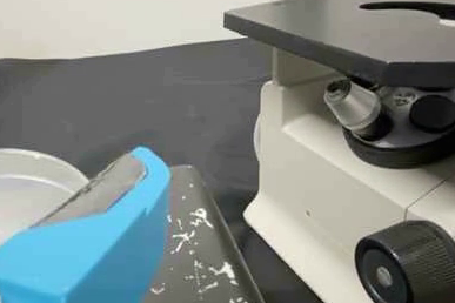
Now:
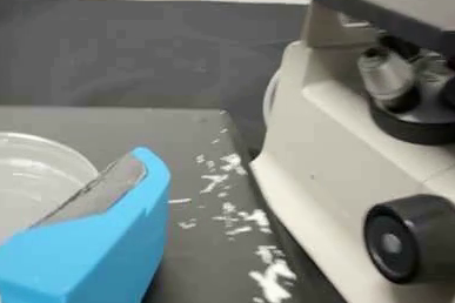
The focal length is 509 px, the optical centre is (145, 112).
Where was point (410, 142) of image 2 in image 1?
[390, 168]
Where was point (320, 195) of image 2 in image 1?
[318, 231]
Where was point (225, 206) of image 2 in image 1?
[195, 263]
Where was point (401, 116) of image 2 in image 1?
[376, 143]
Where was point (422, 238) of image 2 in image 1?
[410, 270]
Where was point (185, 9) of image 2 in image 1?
[174, 57]
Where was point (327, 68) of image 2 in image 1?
[302, 103]
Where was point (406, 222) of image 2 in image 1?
[393, 254]
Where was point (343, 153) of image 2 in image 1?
[330, 186]
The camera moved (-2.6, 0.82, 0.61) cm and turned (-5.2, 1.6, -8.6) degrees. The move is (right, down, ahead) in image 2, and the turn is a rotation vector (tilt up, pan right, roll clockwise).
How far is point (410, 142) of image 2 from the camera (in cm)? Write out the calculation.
In image 1: (390, 168)
Lens distortion: small
Without the rotation = (390, 168) rotated by (5.2, -1.6, 8.6) degrees = (363, 155)
Parallax in x = 363 - 410 = -47 px
Pixels from centre = 363 - 145 = 218 px
Depth = (focal length * move right - pixels from centre * move ahead) / parallax = (509 * (-2.6) - 218 * 0.61) / (-47) = (-1323.4 - 132.98) / (-47) = -1456.38 / (-47) = 31.0 cm
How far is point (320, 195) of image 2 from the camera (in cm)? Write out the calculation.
In image 1: (318, 231)
Lens distortion: small
Without the rotation = (318, 231) rotated by (5.2, -1.6, 8.6) degrees = (284, 205)
Parallax in x = 284 - 320 = -36 px
Pixels from centre = 284 - 145 = 139 px
Depth = (focal length * move right - pixels from centre * move ahead) / parallax = (509 * (-2.6) - 139 * 0.61) / (-36) = (-1323.4 - 84.79) / (-36) = -1408.19 / (-36) = 39.1 cm
